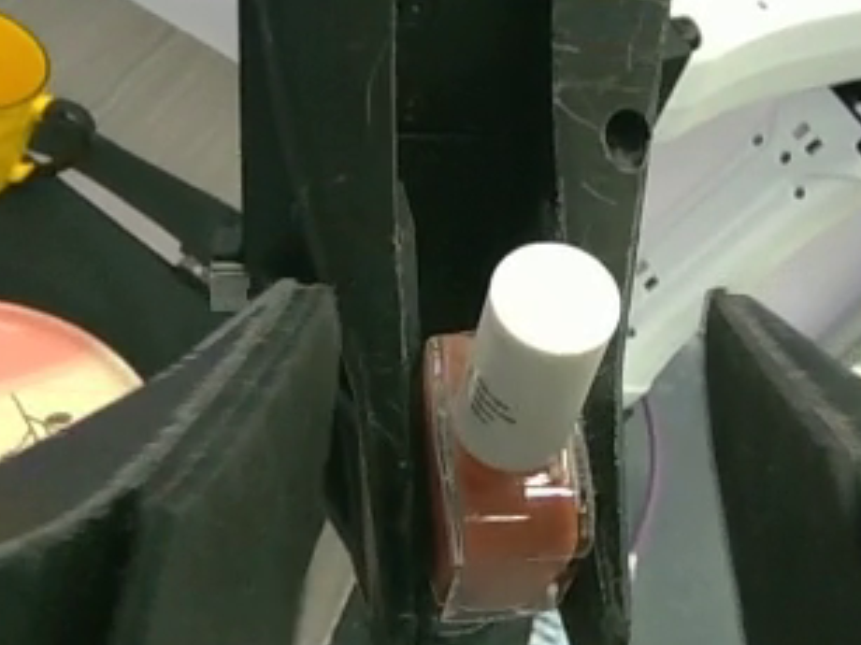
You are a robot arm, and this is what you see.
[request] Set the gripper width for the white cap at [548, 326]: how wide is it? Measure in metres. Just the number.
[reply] 0.014
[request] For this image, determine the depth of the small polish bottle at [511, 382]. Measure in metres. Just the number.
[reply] 0.127
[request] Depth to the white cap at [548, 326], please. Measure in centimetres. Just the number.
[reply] 12.3
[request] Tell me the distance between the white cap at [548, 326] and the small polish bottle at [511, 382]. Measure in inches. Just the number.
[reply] 0.4
